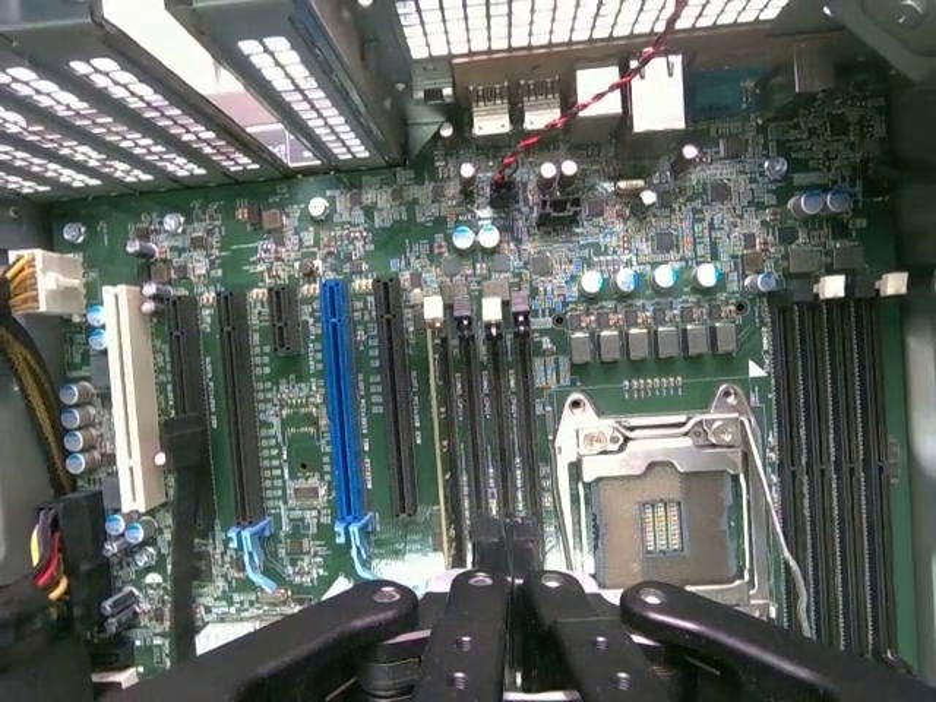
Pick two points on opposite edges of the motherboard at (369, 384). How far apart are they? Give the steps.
True size ≈ 31.6 cm
Edge pixels: (73, 397), (902, 362)
Size in the image = sqrt((902 - 73)^2 + (397 - 362)^2) = 830 px
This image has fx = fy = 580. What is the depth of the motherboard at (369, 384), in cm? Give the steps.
Depth = focal length * true size / size in the image = 580 * 31.6 / 830 = 22.1 cm
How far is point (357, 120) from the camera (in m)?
0.176
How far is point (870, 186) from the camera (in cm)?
20.9
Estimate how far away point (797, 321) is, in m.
0.210
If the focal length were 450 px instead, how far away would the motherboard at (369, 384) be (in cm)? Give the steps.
Depth = focal length * true size / size in the image = 450 * 31.6 / 830 = 17.1 cm
